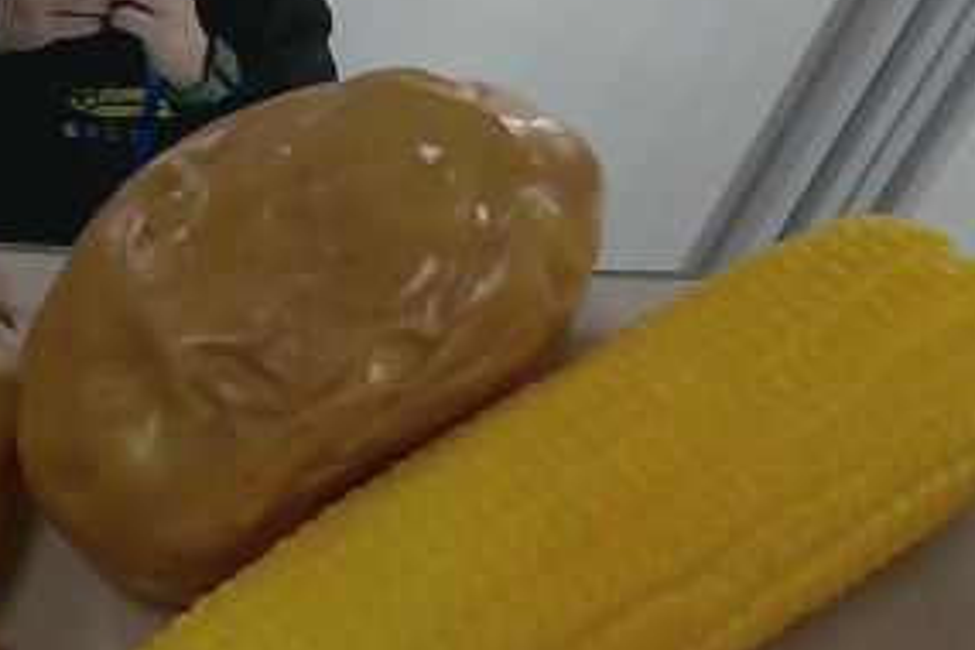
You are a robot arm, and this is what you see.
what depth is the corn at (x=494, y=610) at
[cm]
The camera is 16.2 centimeters from the corn at (x=494, y=610).
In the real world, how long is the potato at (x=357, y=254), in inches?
I'd put the potato at (x=357, y=254) at 2.9 inches.
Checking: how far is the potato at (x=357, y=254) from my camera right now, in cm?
Its depth is about 17.7 centimeters.
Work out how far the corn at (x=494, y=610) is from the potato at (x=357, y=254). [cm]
Straight line: 4.3 centimeters.
